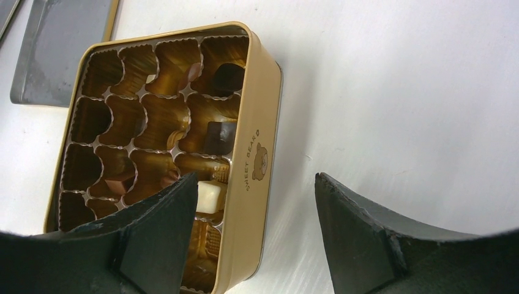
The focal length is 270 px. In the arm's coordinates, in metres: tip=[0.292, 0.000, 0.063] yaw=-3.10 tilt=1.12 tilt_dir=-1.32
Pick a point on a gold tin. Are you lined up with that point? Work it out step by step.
Gold tin: at (114, 135)
Where the gripper would land if lowered vertically: (286, 183)
Offset right in the image ≈ -0.137 m
Offset up in the image ≈ 0.042 m
Image right, in the arm's axes = (cos(yaw), sin(yaw)) = (cos(-3.10), sin(-3.10)) = (-0.999, -0.042)
Image up, in the arm's axes = (-sin(yaw), cos(yaw)) = (0.042, -0.999)
Move = offset right * image right + offset up * image up = -0.137 * (-0.999, -0.042) + 0.042 * (0.042, -0.999) = (0.139, -0.036) m
Goal = tip + move = (0.292, 0.000) + (0.139, -0.036) = (0.431, -0.036) m
Distance to move = sqrt(0.139^2 + (-0.036)^2) = 0.144 m
Lined up (within 0.02 m)? 0.144 >= 0.02, so no
